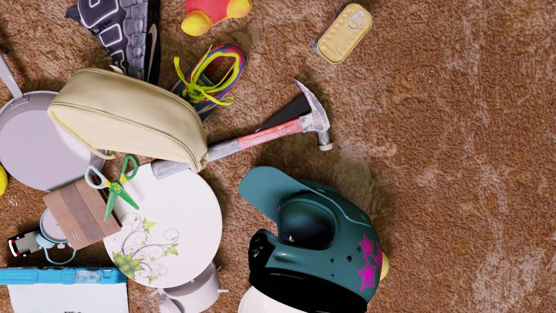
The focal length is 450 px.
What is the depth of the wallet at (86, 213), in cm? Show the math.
Opposite edges: (67, 184), (97, 241)
True span across the view ≈ 11.7 cm
Span in the image = √((97 − 67)² + (241 − 184)²) = 64 px
Depth = focal length × true span / span in the image = 450 × 11.7 / 64 = 82.3 cm
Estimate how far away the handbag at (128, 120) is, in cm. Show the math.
Opposite edges: (48, 106), (208, 157)
True span across the view ≈ 27.1 cm
Span in the image = √((208 − 48)² + (157 − 106)²) = 168 px
Depth = focal length × true span / span in the image = 450 × 27.1 / 168 = 72.6 cm
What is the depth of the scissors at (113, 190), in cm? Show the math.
Opposite edges: (91, 164), (106, 221)
True span across the view ≈ 10.4 cm
Span in the image = √((106 − 91)² + (221 − 164)²) = 59 px
Depth = focal length × true span / span in the image = 450 × 10.4 / 59 = 79.3 cm
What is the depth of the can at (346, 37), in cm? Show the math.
Opposite edges: (364, 7), (322, 57)
True span across the view ≈ 10.9 cm
Span in the image = √((364 − 322)² + (57 − 7)²) = 65 px
Depth = focal length × true span / span in the image = 450 × 10.9 / 65 = 75.5 cm
